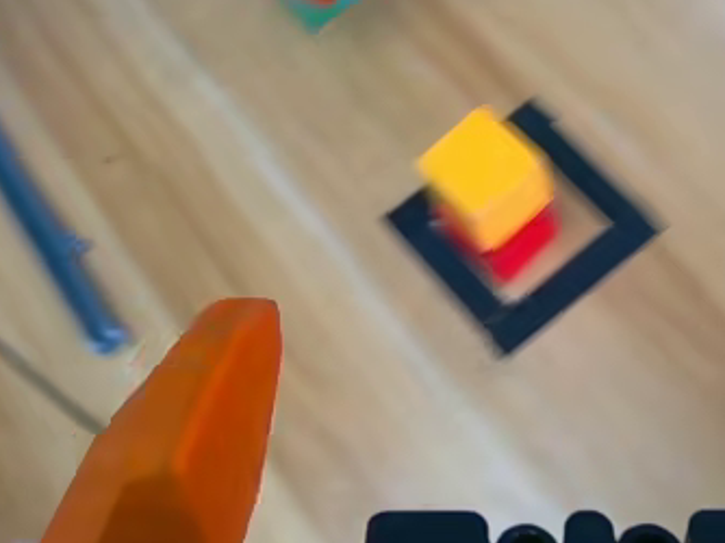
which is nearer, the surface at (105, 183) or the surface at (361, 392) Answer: surface at (361, 392)
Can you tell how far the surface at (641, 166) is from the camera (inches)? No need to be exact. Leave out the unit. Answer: 16
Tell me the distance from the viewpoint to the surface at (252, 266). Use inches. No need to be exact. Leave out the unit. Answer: 18
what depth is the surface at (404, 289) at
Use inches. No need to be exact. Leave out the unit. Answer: 17
